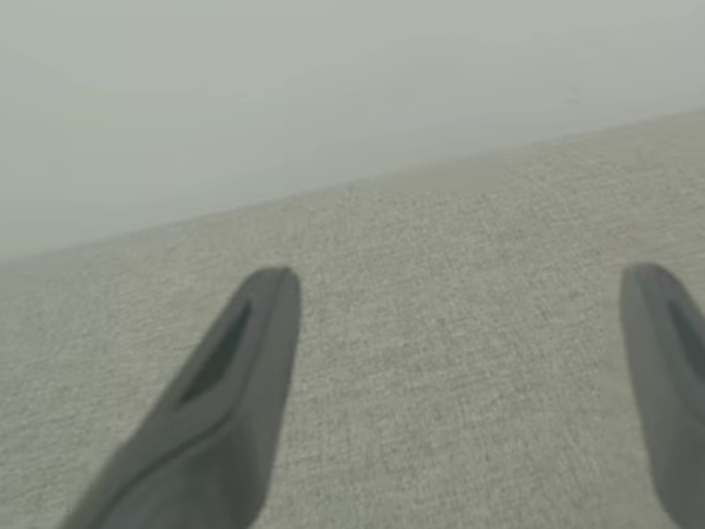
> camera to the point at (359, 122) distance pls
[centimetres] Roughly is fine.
59 centimeters
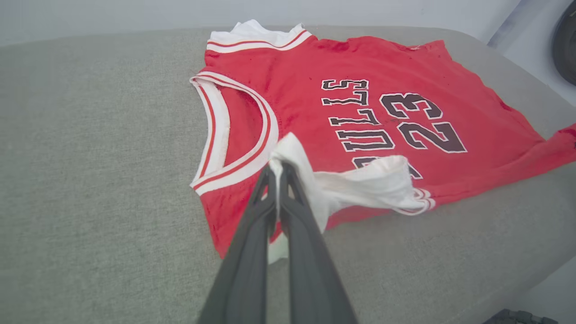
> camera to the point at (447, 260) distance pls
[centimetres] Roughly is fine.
20 centimeters
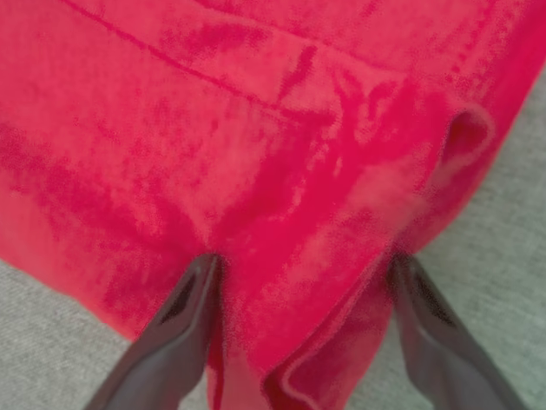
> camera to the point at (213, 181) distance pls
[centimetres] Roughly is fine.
10 centimeters
